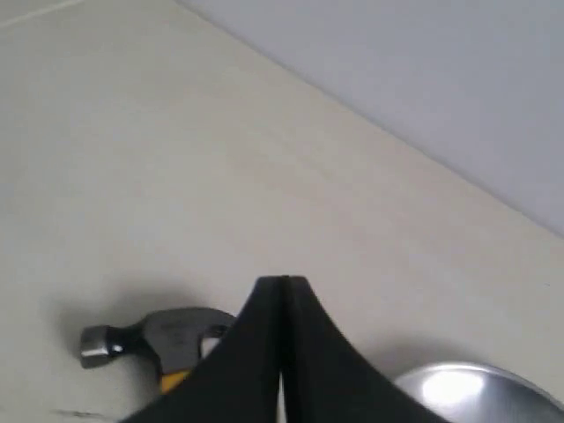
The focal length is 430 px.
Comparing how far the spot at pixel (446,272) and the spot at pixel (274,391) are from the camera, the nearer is the spot at pixel (274,391).
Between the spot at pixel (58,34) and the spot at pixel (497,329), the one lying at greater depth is the spot at pixel (58,34).
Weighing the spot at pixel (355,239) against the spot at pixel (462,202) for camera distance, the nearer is the spot at pixel (355,239).
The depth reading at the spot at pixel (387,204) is 38.3 cm.
